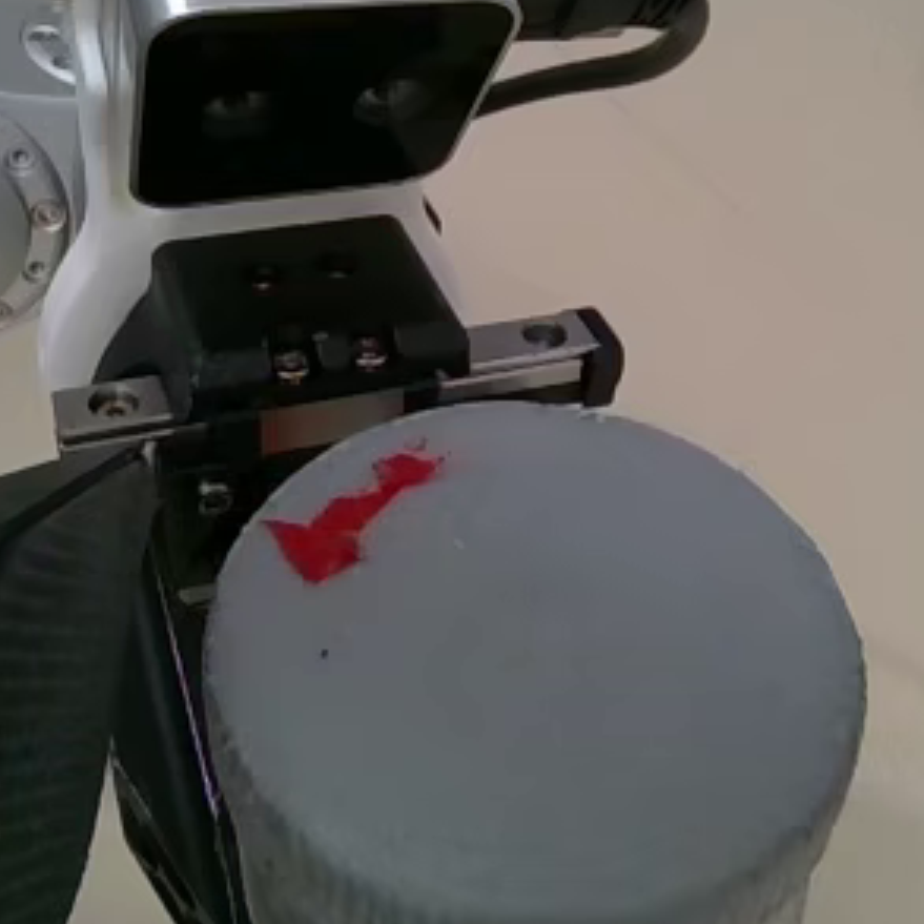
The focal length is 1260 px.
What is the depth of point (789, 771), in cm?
8.5
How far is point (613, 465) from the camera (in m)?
0.105
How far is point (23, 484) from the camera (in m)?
0.085
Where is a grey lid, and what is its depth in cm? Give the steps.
Pixel: (540, 638)
Endpoints: (209, 698), (862, 698)
Size in the image = 862 − 209 = 653 px
Physical size ≈ 4.7 cm
Depth = focal length × physical size / size in the image = 1260 × 4.7 / 653 = 9.1 cm
